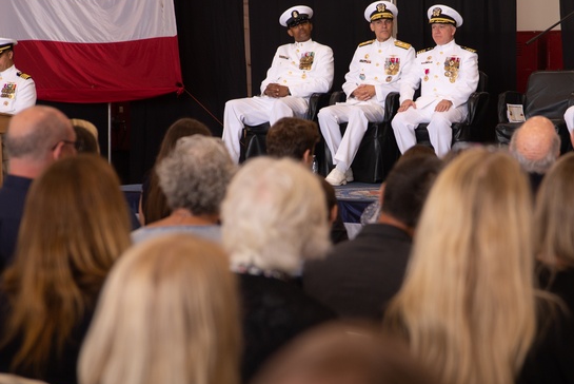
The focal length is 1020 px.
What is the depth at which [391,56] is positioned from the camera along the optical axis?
8.10m

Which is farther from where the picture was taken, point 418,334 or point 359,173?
point 359,173

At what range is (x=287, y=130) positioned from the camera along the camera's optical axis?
179 inches

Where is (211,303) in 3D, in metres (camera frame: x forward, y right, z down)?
(1.39, -0.10, 0.15)

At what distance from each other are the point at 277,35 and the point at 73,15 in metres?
1.81

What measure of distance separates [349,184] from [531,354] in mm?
5700

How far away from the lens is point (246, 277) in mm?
2081

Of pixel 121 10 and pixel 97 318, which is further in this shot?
pixel 121 10

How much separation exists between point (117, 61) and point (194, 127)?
186 inches

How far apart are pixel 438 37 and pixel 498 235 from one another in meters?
6.15

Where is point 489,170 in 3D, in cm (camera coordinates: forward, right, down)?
(191, 38, -4)

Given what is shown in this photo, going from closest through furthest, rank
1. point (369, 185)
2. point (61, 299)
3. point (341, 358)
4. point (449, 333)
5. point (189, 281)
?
point (341, 358) < point (189, 281) < point (449, 333) < point (61, 299) < point (369, 185)

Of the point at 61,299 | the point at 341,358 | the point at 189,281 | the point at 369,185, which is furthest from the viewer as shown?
the point at 369,185

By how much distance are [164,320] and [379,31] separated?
691cm

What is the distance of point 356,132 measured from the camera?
7.45 metres

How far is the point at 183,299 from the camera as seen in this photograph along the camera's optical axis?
4.52 ft

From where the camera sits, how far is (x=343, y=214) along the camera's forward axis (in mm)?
6029

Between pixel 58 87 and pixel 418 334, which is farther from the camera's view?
pixel 58 87

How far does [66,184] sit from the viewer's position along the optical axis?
2.25m

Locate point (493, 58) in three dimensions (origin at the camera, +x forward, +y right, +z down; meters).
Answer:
(8.24, 1.68, -1.09)

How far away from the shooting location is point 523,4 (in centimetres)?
892

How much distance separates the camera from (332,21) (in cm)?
892

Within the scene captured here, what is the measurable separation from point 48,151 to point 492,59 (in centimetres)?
552
